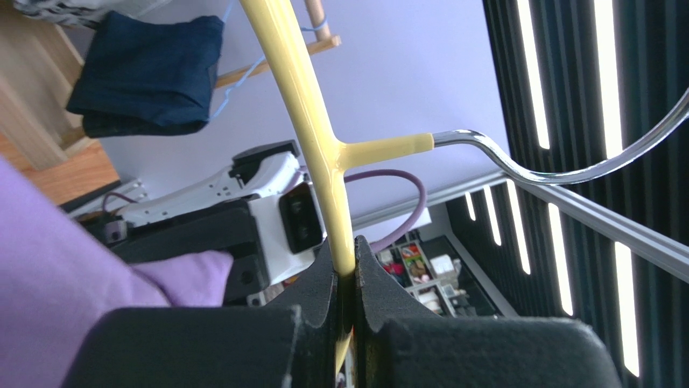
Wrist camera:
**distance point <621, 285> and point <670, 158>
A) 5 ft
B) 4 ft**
B

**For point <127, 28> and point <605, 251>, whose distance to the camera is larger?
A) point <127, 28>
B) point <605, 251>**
B

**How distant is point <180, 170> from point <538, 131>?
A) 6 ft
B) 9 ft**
B

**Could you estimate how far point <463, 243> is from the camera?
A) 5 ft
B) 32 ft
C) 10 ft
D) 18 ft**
D

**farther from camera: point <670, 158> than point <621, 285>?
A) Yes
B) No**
B

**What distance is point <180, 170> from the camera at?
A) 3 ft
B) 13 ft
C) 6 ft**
A

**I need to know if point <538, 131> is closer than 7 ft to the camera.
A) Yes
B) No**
B

